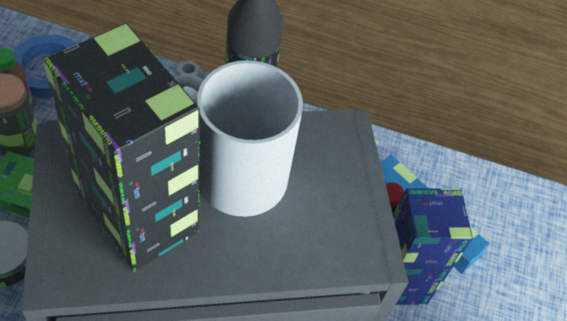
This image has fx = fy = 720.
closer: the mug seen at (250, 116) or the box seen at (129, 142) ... The box.
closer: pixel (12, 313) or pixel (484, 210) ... Pixel (12, 313).
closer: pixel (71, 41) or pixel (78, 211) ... Pixel (78, 211).
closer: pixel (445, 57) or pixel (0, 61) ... Pixel (0, 61).
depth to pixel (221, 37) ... 230.8cm.
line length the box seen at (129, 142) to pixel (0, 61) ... 64.3cm.
